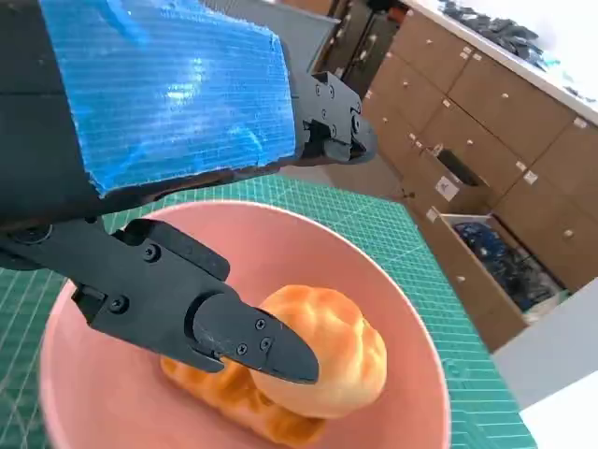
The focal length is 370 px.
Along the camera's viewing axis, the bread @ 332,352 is 16 cm out.
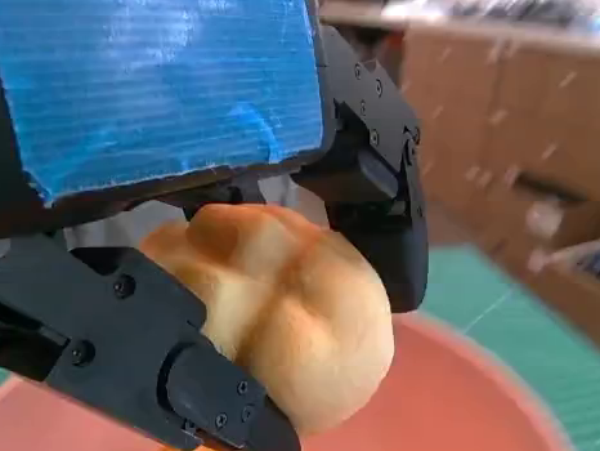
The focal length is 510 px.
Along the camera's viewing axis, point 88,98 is 6 cm out.
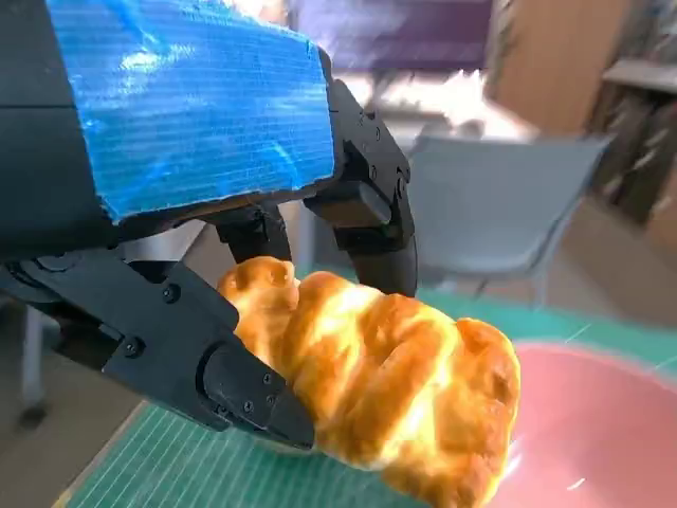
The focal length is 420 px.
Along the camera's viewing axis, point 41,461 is 106 cm out.
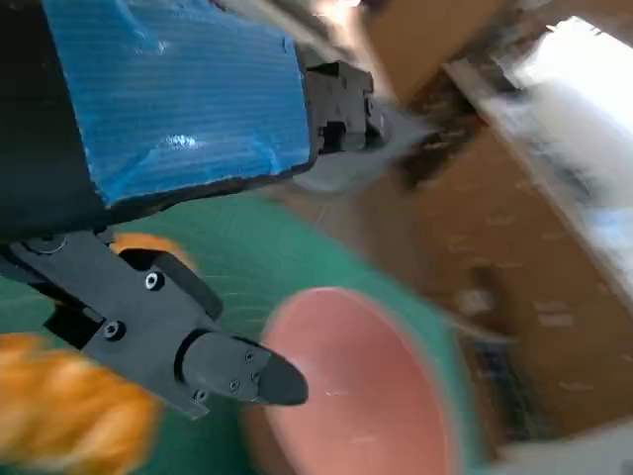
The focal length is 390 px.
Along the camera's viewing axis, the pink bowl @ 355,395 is 40 cm out.
